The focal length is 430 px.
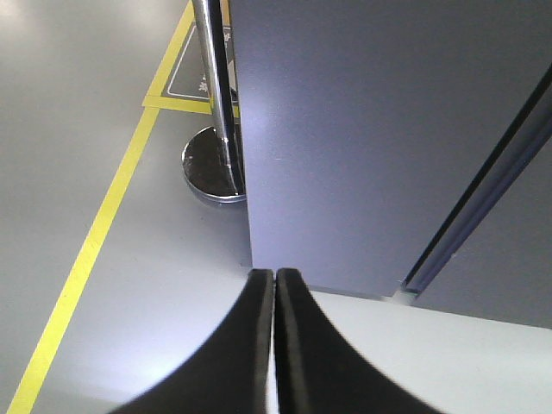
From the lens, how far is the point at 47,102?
1594mm

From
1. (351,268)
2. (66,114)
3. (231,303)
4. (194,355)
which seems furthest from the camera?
(66,114)

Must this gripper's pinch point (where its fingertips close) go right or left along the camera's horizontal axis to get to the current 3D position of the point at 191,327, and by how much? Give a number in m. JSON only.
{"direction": "left", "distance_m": 0.218}

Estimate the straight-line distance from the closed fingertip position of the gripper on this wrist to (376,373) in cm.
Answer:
5.3

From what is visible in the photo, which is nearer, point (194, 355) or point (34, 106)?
point (194, 355)

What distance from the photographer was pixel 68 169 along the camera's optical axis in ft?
4.66

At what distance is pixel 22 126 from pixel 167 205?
0.66 meters

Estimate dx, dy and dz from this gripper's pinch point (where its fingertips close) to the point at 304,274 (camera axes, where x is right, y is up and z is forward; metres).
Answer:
(0.073, -0.177, 0.960)

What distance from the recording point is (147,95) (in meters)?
1.59

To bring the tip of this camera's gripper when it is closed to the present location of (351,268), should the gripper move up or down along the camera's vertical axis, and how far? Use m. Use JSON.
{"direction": "down", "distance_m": 0.149}

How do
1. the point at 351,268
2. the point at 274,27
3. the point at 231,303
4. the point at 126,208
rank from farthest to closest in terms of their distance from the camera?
1. the point at 126,208
2. the point at 231,303
3. the point at 351,268
4. the point at 274,27

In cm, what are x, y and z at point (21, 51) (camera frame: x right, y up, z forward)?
(-103.6, 57.7, 175.2)

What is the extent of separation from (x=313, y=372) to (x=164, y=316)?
3.750 feet

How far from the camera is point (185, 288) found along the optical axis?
46.29 inches

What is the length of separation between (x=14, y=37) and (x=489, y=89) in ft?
6.33

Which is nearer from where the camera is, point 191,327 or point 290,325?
point 290,325

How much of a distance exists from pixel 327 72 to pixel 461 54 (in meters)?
0.16

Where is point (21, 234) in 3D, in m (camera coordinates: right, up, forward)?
(-0.764, -0.124, 1.293)

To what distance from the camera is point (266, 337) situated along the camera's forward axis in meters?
0.09

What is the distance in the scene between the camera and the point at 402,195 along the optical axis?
29.11 inches

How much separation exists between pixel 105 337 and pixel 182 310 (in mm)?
200

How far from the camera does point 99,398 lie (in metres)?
1.02

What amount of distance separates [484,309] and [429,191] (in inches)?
21.56

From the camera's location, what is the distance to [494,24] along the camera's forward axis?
46.1cm

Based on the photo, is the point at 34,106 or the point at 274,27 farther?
the point at 34,106

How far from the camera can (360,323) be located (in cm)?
112.3

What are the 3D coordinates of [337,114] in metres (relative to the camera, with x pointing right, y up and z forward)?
(0.087, 0.111, 0.601)
